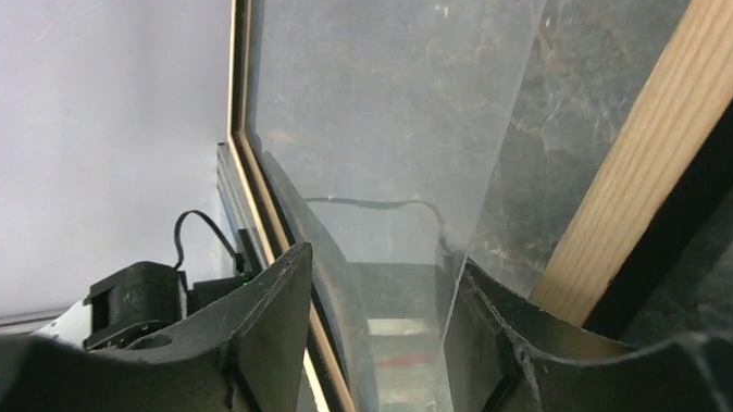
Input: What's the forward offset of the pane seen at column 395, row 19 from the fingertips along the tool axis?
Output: 4.3 in
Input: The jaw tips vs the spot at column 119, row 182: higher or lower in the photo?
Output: Lower
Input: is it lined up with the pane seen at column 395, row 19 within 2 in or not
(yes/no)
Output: Yes
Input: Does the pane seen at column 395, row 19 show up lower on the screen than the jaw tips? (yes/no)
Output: No
